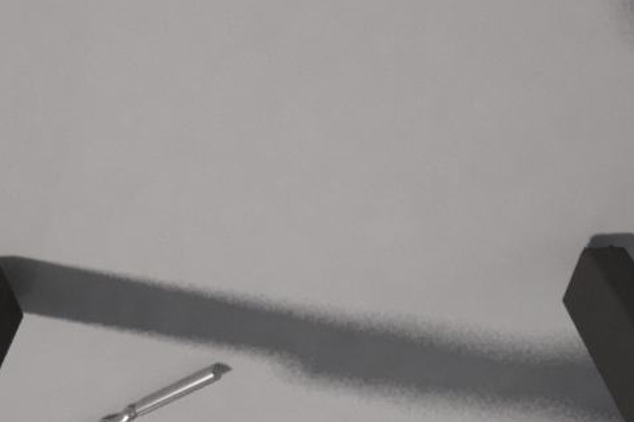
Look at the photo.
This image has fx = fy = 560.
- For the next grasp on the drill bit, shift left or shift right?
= left
